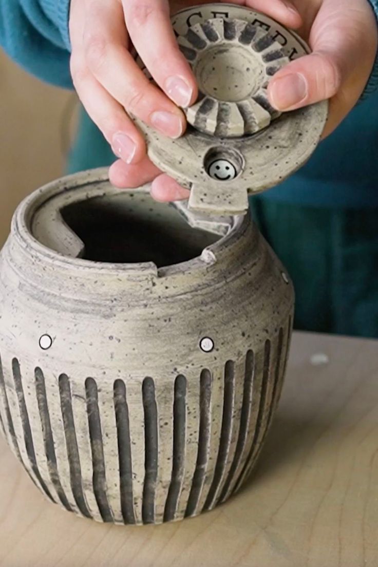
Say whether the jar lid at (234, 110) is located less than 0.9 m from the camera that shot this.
Yes
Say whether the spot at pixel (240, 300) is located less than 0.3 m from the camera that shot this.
No
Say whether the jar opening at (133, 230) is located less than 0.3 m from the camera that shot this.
No
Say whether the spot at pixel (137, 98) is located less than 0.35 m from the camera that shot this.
No
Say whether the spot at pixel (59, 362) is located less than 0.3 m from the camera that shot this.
No
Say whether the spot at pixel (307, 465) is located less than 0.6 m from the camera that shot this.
No
